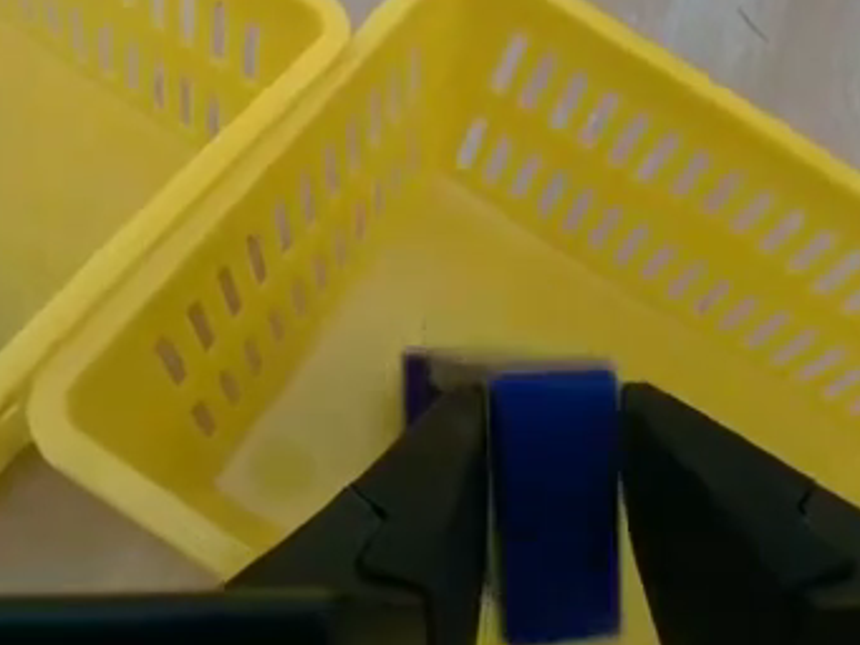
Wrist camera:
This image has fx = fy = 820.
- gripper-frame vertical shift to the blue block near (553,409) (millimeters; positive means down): -8
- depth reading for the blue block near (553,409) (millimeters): 93
